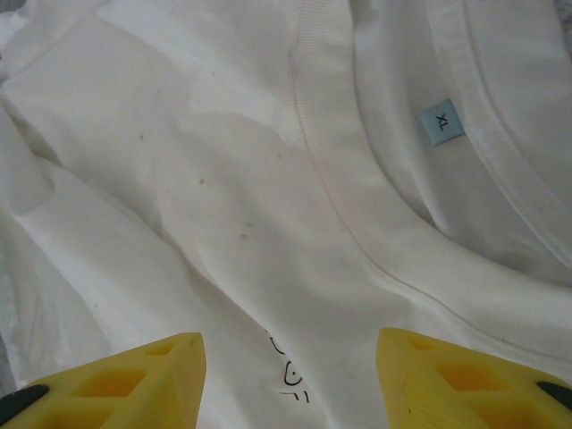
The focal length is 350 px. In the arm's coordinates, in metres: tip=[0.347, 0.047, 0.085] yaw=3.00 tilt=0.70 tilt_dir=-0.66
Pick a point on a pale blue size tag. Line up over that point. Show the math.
Pale blue size tag: at (441, 122)
Going straight down, the gripper lands at: (384, 281)
Error right in the image: about 0.021 m
Error up in the image: about 0.064 m
Image right, in the arm's axes = (cos(yaw), sin(yaw)) = (cos(3.00), sin(3.00)) = (-0.990, 0.141)
Image up, in the arm's axes = (-sin(yaw), cos(yaw)) = (-0.141, -0.990)
Move = error right * image right + error up * image up = 0.021 * (-0.990, 0.141) + 0.064 * (-0.141, -0.990) = (-0.030, -0.060) m
New position = tip + move = (0.347, 0.047) + (-0.030, -0.060) = (0.317, -0.013) m
Length of the move = sqrt((-0.030)^2 + (-0.060)^2) = 0.067 m
Already lined up (within 0.02 m)? 0.067 >= 0.02, so no
